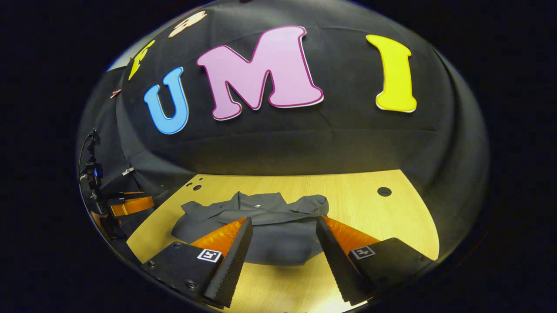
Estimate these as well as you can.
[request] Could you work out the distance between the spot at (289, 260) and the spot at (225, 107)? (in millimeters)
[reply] 519 mm
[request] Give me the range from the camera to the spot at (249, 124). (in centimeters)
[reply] 43.5 cm
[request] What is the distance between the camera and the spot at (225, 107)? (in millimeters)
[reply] 397 mm
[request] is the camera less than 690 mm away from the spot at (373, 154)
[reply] Yes
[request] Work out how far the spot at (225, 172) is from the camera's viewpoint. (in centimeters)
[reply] 68.6 cm
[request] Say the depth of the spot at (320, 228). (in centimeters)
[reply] 12.5 cm
